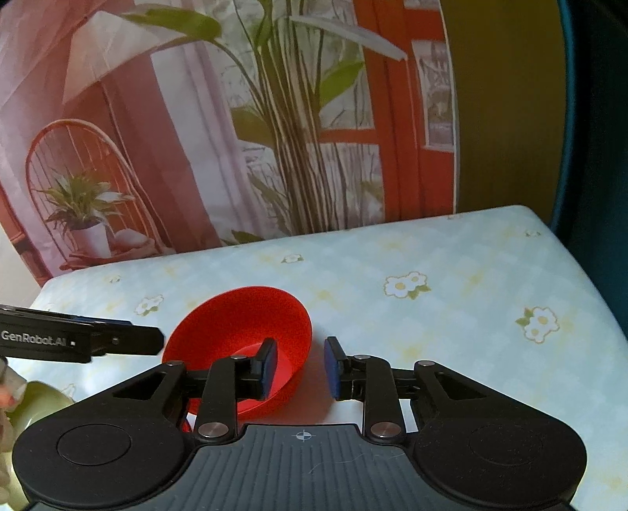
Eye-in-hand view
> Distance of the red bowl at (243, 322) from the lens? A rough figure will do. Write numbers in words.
twenty-five centimetres
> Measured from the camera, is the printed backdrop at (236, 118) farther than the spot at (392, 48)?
yes
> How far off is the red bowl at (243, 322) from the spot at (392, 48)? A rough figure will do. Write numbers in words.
thirty-five centimetres
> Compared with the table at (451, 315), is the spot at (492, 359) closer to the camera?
yes
